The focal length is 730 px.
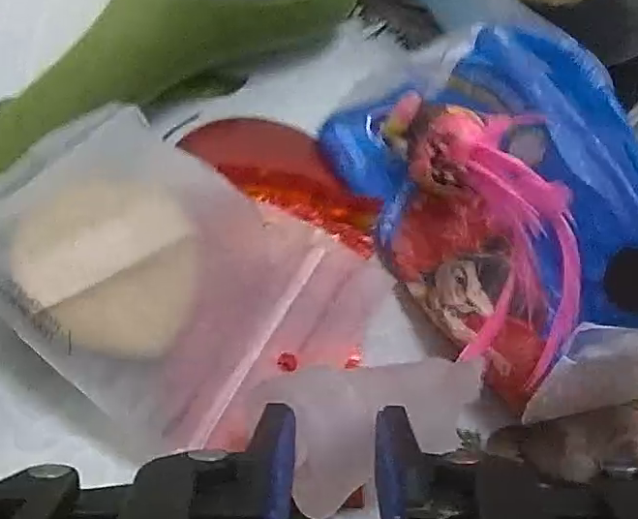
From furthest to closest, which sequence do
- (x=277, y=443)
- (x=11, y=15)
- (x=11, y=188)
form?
(x=11, y=15), (x=11, y=188), (x=277, y=443)

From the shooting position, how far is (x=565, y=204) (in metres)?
0.21

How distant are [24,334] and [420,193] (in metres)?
0.12

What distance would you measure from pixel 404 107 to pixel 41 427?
0.14m

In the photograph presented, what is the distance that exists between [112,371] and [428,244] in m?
0.10

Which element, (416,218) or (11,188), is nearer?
(11,188)

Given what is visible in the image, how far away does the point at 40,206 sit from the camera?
181mm

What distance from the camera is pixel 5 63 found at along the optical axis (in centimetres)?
24.7

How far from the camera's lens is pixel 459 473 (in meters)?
0.10

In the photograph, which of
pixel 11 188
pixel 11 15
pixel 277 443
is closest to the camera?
pixel 277 443

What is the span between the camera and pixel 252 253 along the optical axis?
20.0 cm

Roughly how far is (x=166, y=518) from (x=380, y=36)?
295 millimetres

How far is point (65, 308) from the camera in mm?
174

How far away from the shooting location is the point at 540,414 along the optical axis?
0.23 m

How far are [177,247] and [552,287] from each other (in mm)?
112

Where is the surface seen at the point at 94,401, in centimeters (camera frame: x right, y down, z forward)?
(-5.6, 3.5, 17.2)

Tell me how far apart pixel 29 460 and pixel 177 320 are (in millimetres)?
54

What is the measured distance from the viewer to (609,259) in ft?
0.66

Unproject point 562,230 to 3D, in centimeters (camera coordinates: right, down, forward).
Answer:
(7.3, -0.9, 20.8)

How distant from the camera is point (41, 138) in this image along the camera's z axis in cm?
20.4

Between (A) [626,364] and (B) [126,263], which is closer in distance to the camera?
(B) [126,263]

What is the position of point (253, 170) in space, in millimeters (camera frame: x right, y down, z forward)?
(-23, -31, 248)

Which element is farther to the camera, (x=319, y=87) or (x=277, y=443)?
(x=319, y=87)
